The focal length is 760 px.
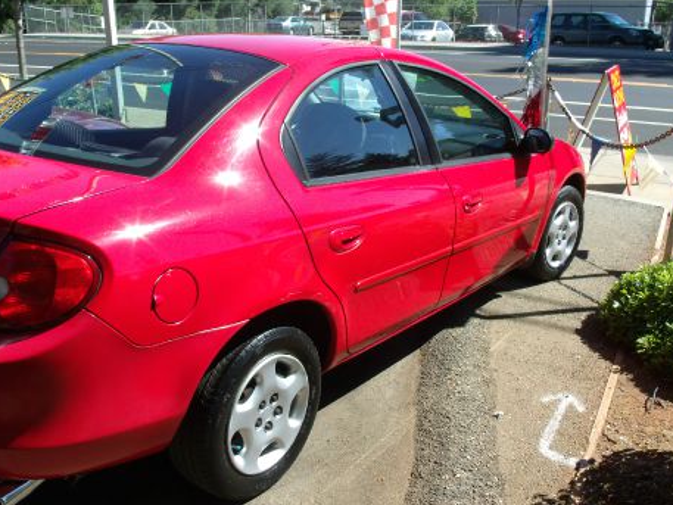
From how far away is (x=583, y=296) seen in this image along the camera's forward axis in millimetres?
5059

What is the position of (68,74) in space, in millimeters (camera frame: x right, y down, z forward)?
(-1226, -814, 3479)

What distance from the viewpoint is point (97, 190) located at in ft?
7.99

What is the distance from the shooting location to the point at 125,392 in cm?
232

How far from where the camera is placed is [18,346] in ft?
7.07

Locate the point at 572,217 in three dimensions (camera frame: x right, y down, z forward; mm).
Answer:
(1654, -247, 5311)

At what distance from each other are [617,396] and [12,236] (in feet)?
9.65

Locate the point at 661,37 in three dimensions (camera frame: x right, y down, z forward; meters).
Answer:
(15.16, -10.01, 35.46)

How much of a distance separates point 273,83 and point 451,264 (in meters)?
1.36

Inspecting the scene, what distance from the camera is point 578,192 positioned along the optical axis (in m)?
5.31

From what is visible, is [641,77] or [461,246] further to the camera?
[641,77]

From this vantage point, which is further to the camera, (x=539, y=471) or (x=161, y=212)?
(x=539, y=471)

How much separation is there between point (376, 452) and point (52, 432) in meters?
1.52

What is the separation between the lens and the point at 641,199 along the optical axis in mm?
7669

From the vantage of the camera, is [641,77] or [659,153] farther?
[641,77]

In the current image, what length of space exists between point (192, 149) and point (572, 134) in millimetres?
7176

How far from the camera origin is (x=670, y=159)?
417 inches

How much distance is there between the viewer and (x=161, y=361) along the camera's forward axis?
2.37 metres

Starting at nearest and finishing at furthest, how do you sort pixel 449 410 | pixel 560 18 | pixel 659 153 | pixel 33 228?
pixel 33 228 → pixel 449 410 → pixel 659 153 → pixel 560 18

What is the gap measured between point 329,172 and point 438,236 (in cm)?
78

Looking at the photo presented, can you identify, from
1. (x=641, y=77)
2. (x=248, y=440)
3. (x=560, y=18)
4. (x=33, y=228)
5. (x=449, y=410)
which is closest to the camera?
(x=33, y=228)

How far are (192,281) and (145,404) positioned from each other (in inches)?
16.2

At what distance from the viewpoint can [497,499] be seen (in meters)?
2.93
